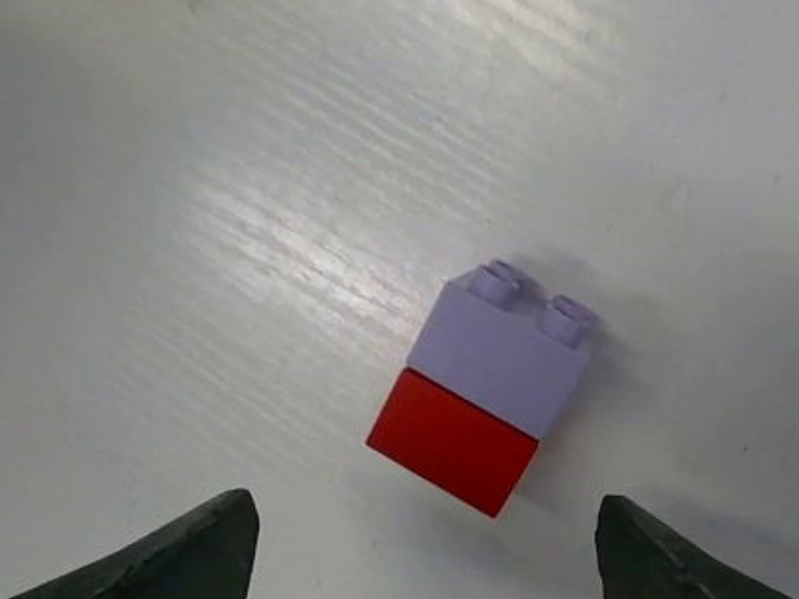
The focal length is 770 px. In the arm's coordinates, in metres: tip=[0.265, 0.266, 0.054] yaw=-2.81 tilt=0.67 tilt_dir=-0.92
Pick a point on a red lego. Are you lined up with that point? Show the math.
Red lego: pixel (427, 430)
Where the gripper would land if lowered vertically: (436, 493)
Gap right in the picture ≈ -0.002 m
Gap up in the picture ≈ 0.013 m
Picture right, in the arm's axes = (cos(yaw), sin(yaw)) = (cos(-2.81), sin(-2.81)) = (-0.946, -0.326)
Picture up, in the arm's axes = (-sin(yaw), cos(yaw)) = (0.326, -0.946)
Move = gap right * picture right + gap up * picture up = -0.002 * (-0.946, -0.326) + 0.013 * (0.326, -0.946) = (0.006, -0.012) m
New position = tip + move = (0.265, 0.266) + (0.006, -0.012) = (0.271, 0.254) m
Distance to move = sqrt(0.006^2 + (-0.012)^2) = 0.013 m
Lined up (within 0.02 m)? 0.013 < 0.02, so yes
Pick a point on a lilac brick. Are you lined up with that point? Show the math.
Lilac brick: pixel (509, 350)
Where the gripper would land if lowered vertically: (436, 493)
Gap right in the picture ≈ 0.015 m
Gap up in the picture ≈ 0.030 m
Picture right, in the arm's axes = (cos(yaw), sin(yaw)) = (cos(-2.81), sin(-2.81)) = (-0.946, -0.326)
Picture up, in the arm's axes = (-sin(yaw), cos(yaw)) = (0.326, -0.946)
Move = gap right * picture right + gap up * picture up = 0.015 * (-0.946, -0.326) + 0.030 * (0.326, -0.946) = (-0.004, -0.033) m
New position = tip + move = (0.265, 0.266) + (-0.004, -0.033) = (0.261, 0.233) m
Distance to move = sqrt((-0.004)^2 + (-0.033)^2) = 0.033 m
Lined up (within 0.02 m)? 0.033 >= 0.02, so no
